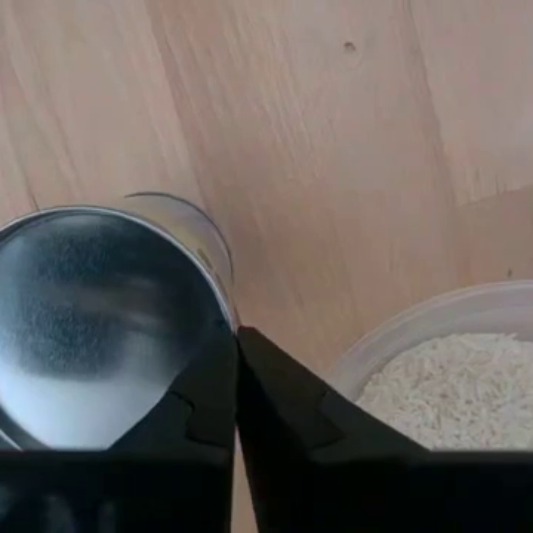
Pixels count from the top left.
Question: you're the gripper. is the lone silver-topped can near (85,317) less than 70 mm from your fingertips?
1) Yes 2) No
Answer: 1

